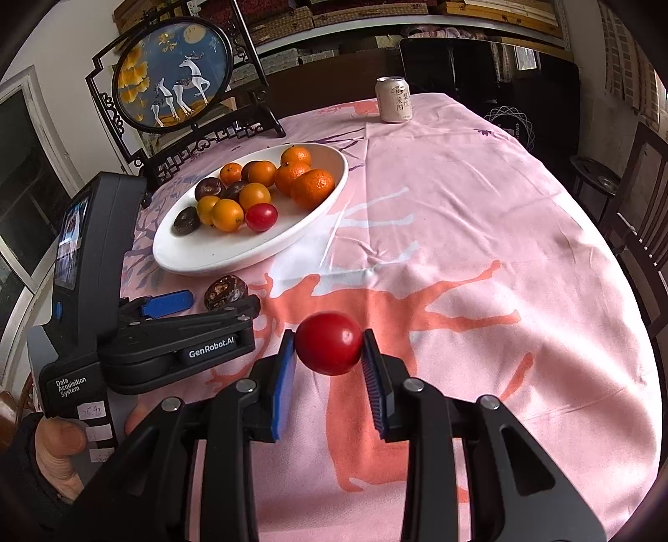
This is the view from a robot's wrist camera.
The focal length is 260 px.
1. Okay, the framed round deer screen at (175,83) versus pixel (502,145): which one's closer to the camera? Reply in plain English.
I'd say pixel (502,145).
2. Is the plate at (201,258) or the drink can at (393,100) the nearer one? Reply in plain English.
That's the plate.
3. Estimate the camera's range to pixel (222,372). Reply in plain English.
Close to 0.171 metres.
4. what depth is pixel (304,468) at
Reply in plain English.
I'd say 0.115 metres.
